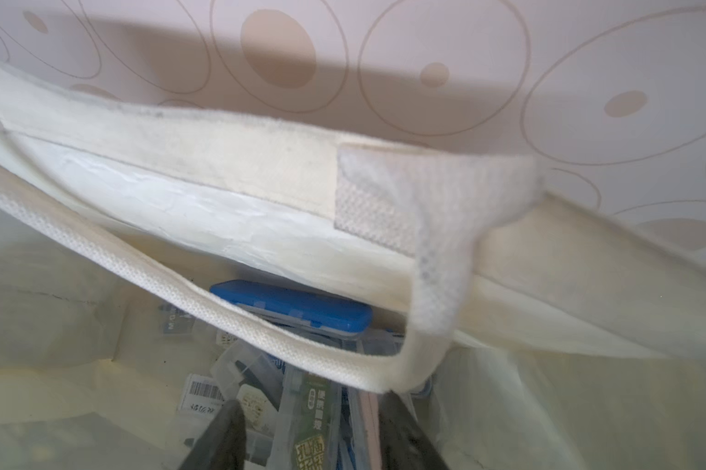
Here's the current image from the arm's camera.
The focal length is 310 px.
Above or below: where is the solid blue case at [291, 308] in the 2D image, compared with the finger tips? The solid blue case at [291, 308] appears above the finger tips in the 2D image.
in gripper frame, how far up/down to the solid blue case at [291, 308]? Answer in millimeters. Go 86 millimeters down.
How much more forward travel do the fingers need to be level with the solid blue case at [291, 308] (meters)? Around 0.153 meters forward.
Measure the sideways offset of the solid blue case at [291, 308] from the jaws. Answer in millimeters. 18 millimeters to the left or so.
